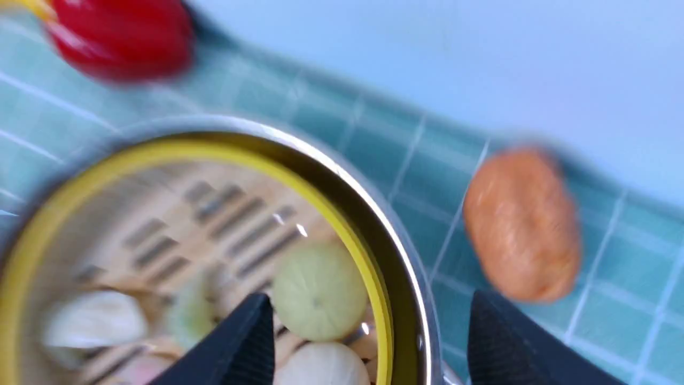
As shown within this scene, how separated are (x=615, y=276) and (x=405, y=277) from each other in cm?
15.0

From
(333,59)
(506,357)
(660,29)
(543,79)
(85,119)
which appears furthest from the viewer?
(85,119)

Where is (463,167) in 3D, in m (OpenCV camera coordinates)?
(0.075, -0.023, 0.327)

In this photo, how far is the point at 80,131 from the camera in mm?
396

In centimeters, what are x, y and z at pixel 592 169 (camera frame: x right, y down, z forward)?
(15.4, -2.0, 31.1)

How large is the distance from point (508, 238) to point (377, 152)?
112 millimetres

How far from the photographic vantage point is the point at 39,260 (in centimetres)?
27.7

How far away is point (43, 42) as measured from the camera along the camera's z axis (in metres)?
0.413

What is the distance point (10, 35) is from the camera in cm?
42.0

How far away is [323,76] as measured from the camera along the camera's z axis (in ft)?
1.185

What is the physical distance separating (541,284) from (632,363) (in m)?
0.087

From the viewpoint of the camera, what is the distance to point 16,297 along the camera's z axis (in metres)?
0.277

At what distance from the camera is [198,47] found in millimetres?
385

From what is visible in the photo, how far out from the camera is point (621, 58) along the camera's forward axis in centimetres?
20.4

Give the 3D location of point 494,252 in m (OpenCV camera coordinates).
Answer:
(0.082, 0.030, 0.281)

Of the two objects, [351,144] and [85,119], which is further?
[85,119]

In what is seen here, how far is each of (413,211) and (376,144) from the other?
0.054m

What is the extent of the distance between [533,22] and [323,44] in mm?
146

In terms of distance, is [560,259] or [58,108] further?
[58,108]

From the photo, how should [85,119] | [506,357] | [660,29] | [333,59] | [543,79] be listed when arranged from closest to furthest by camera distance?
[506,357] → [660,29] → [543,79] → [333,59] → [85,119]

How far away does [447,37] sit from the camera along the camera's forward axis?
245 millimetres

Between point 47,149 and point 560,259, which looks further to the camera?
point 47,149

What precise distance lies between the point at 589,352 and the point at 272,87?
0.923 ft
